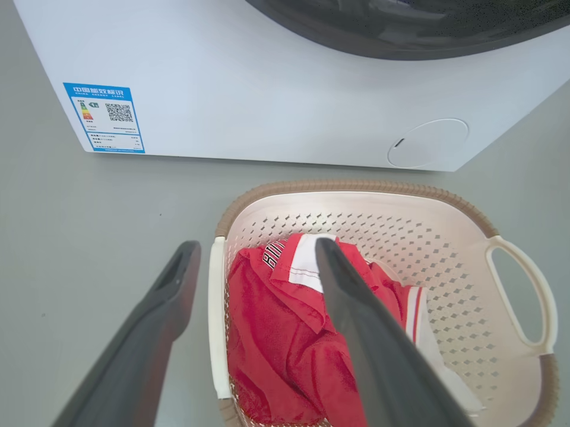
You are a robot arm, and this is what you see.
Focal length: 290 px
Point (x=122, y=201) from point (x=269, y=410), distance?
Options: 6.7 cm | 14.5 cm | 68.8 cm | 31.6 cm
31.6 cm
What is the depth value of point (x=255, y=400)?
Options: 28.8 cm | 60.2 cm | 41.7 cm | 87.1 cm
28.8 cm
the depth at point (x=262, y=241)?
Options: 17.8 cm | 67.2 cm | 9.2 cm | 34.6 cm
34.6 cm
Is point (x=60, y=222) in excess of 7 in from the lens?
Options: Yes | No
Yes
